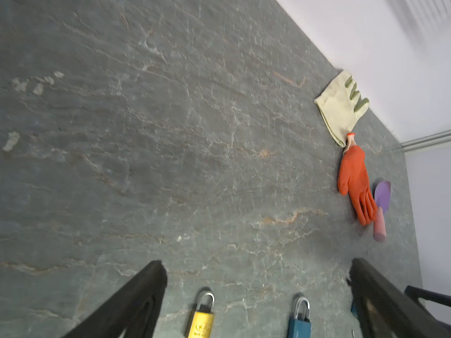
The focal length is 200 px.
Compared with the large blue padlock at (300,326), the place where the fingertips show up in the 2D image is higher.
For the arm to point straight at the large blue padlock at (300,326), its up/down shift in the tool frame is 9.2 inches down.
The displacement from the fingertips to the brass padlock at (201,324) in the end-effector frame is 2.1 inches left, 5.9 inches down and 2.0 inches forward.
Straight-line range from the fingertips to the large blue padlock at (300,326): 10.2 inches.
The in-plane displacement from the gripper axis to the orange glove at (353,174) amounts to 9.3 inches right and 5.8 inches down.
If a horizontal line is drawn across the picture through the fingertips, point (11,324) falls below it.
